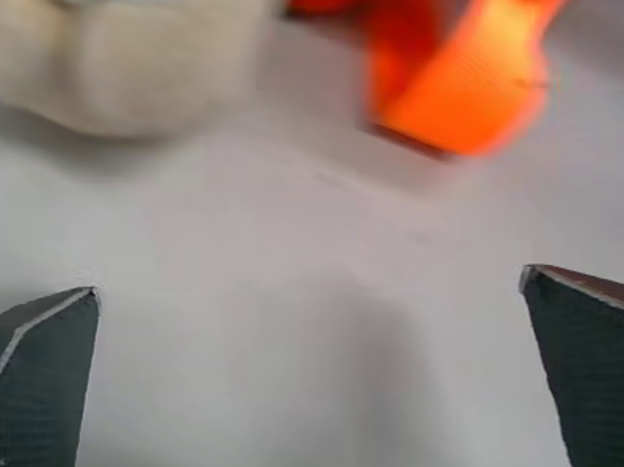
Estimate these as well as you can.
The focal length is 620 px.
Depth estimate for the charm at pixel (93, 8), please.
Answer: 10.1 centimetres
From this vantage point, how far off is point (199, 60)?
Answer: 11.4 centimetres
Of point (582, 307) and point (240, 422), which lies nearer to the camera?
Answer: point (582, 307)
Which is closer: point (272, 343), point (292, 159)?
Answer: point (272, 343)
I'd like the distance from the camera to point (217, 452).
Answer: 10.7 centimetres
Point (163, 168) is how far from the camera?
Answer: 13.9 centimetres
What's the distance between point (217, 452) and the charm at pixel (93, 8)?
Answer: 7.9 centimetres
